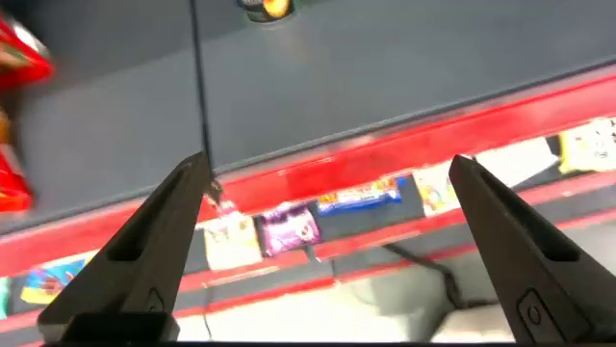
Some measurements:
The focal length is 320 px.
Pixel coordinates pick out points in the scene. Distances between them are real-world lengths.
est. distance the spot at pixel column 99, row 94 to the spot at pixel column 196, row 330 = 0.973 m
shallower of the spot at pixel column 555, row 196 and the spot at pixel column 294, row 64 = The spot at pixel column 294, row 64
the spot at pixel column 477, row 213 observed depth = 0.108 m
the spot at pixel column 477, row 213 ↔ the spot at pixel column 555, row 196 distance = 0.647 m
